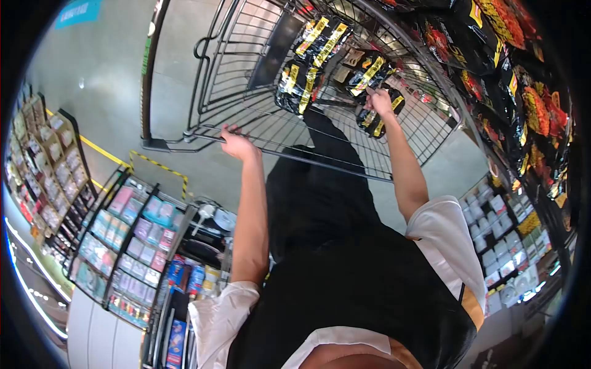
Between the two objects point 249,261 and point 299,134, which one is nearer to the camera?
point 249,261

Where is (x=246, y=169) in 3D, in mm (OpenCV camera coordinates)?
(-104, -33, 416)

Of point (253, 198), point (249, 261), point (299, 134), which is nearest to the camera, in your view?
point (249, 261)

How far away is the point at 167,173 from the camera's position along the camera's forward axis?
5.438 feet

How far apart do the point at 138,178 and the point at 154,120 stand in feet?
2.456

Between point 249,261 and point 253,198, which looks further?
point 253,198

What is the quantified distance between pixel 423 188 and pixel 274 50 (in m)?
0.559

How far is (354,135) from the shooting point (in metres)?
1.257

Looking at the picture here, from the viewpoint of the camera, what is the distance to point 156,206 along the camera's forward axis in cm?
168.8

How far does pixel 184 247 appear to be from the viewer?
6.623ft

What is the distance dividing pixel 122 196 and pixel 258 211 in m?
2.135

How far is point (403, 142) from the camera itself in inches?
15.81

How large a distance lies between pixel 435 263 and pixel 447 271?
0.023m

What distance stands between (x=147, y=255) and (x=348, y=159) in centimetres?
185.0

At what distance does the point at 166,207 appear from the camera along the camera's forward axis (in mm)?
1757

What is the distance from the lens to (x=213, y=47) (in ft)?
0.893

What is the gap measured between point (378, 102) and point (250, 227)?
46.3 cm

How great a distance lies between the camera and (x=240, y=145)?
42.8cm

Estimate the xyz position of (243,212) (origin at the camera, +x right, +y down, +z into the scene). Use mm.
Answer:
(-105, 60, 384)

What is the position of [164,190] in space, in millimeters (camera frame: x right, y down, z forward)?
(-1500, 72, 1837)

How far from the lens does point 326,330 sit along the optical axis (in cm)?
15.4

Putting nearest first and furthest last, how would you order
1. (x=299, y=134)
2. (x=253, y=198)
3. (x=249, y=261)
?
1. (x=249, y=261)
2. (x=253, y=198)
3. (x=299, y=134)
